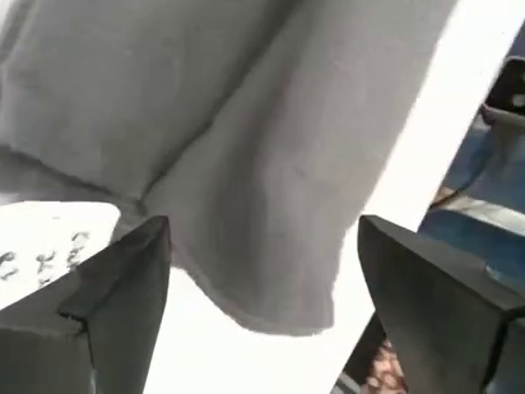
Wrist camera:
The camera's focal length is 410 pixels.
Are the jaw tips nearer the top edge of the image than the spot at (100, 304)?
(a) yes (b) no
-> (a) yes
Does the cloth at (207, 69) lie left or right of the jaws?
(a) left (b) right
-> (a) left
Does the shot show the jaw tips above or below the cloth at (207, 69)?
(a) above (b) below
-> (b) below
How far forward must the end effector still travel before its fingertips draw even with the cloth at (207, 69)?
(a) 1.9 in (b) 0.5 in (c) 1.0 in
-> (a) 1.9 in
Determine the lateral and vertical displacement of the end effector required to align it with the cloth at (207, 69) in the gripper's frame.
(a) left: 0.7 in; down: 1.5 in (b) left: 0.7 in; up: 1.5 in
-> (b) left: 0.7 in; up: 1.5 in
